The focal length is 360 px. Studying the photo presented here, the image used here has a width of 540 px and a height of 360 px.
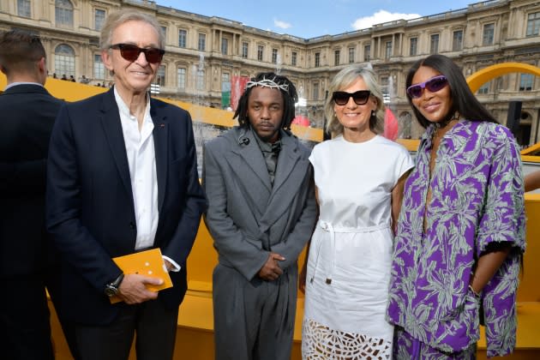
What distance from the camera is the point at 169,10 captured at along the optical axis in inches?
1344

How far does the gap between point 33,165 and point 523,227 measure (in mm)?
1760

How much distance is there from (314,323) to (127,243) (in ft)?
2.61

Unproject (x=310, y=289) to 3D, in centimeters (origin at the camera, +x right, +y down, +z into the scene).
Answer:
(17, 45, 150)

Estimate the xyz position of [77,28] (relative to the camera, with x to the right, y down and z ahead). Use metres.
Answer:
(-15.20, -11.95, 28.83)

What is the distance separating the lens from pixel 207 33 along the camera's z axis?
36.8m

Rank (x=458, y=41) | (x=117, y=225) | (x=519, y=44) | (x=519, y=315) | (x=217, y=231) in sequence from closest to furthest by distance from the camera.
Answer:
(x=117, y=225), (x=217, y=231), (x=519, y=315), (x=519, y=44), (x=458, y=41)

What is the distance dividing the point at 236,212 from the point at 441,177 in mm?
759

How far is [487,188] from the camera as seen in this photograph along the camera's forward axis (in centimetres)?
113

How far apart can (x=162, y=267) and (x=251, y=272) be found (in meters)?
0.36

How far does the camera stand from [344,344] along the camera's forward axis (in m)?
1.40

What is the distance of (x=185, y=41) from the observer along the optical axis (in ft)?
117

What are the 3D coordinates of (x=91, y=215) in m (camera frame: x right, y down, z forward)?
(-0.58, 0.11, 1.18)

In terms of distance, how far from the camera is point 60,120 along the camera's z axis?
117 centimetres

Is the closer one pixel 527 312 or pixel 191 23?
pixel 527 312

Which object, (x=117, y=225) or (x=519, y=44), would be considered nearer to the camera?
(x=117, y=225)

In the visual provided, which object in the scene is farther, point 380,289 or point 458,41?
point 458,41

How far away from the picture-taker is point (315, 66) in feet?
141

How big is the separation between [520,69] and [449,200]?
211 inches

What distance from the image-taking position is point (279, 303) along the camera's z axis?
4.91ft

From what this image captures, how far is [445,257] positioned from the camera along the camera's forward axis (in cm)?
114

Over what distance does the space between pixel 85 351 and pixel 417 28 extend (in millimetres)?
39958

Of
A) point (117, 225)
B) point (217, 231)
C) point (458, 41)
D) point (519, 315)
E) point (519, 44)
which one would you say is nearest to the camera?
point (117, 225)
